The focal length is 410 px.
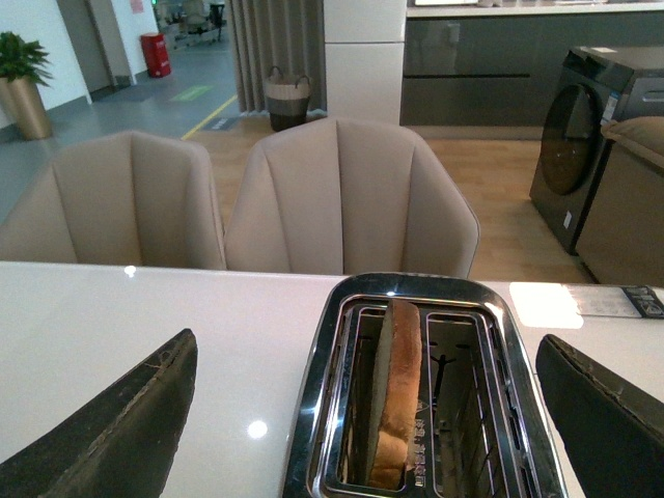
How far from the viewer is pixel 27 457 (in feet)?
0.20

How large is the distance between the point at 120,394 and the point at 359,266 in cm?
86.1

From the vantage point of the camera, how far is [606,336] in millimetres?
577

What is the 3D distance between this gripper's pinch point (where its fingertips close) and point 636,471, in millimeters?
56

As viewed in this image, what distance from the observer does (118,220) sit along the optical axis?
0.85 meters

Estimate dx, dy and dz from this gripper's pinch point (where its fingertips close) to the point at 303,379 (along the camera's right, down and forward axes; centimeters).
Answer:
(-2.7, 6.4, 18.3)

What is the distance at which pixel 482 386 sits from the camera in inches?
11.49

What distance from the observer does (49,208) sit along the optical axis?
2.706 feet

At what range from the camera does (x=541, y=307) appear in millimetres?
630

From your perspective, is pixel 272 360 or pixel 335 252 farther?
pixel 335 252

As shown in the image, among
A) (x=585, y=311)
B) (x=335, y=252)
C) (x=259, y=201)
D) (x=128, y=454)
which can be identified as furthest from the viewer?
(x=335, y=252)

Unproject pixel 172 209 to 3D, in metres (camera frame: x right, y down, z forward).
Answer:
(-0.314, -0.088, 0.813)

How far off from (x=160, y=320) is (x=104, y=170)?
1.293 ft

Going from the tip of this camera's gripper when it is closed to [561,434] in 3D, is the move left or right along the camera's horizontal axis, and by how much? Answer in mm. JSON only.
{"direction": "right", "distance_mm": 43}

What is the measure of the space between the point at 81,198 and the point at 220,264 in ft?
1.14

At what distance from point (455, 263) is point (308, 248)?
1.000ft

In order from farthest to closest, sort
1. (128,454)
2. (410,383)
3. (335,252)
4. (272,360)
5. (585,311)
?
(335,252)
(585,311)
(272,360)
(410,383)
(128,454)

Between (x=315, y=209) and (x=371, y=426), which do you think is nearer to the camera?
(x=371, y=426)

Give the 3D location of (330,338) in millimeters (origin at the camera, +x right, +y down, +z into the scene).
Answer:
(-1, 65, 313)

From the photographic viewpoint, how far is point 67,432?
0.217ft

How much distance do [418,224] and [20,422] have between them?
0.72 metres

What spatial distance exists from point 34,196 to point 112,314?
1.196ft

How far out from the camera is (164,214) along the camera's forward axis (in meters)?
0.82

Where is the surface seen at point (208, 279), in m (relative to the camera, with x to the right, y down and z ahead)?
(-0.214, 0.045, 0.715)

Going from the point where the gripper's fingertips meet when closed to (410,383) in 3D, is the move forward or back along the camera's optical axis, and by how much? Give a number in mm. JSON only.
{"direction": "forward", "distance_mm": 126}

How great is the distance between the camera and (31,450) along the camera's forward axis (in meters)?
0.06

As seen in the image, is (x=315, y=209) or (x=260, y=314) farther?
(x=315, y=209)
